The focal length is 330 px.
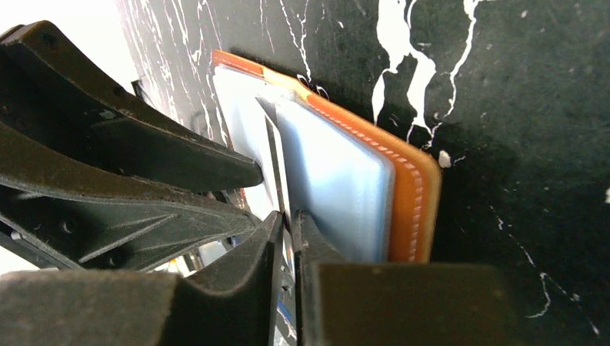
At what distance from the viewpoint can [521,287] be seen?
8.1cm

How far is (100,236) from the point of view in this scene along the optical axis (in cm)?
15.3

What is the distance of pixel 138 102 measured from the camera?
168mm

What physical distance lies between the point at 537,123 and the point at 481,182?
0.020 m

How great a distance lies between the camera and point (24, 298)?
0.031 m

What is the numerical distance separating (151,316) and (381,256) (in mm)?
80

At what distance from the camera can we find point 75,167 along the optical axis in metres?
0.131

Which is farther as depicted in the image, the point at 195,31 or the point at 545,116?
the point at 195,31

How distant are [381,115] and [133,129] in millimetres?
124

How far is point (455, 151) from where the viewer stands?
84 mm

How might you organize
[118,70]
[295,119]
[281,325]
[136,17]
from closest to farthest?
[295,119], [281,325], [136,17], [118,70]

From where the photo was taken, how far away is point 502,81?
68mm

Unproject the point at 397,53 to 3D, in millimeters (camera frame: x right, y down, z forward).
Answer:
(24, -31, 88)

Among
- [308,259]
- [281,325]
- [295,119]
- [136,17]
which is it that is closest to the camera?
[308,259]

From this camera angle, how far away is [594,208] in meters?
0.062

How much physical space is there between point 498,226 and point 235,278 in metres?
0.064

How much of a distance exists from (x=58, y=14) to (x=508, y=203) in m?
0.651

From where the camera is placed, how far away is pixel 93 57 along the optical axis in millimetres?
560

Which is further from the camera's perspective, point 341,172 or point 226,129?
point 226,129

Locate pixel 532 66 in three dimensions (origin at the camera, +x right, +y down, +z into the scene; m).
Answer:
(0.043, -0.020, 0.062)

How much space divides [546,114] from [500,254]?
0.037 metres

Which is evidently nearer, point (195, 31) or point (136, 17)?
point (195, 31)

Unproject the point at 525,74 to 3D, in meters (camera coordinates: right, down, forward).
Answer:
(0.043, -0.019, 0.064)
